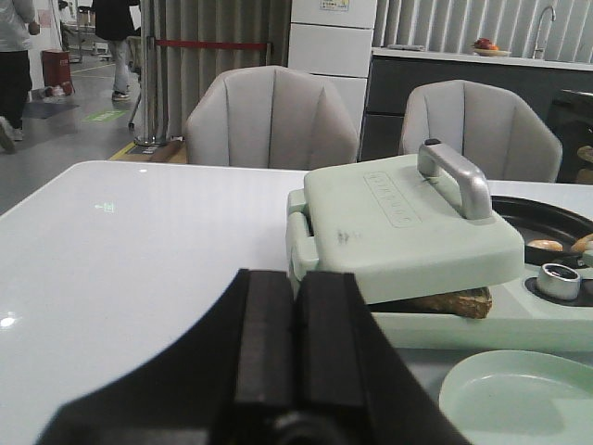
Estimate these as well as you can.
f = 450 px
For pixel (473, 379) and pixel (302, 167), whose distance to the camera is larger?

Pixel (302, 167)

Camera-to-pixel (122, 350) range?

39.1 centimetres

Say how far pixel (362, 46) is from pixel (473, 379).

298.9 centimetres

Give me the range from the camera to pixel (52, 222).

61.3 centimetres

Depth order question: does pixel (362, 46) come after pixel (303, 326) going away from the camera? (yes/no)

Yes

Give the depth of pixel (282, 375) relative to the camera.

7.7 centimetres

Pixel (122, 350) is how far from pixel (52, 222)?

30.2 centimetres

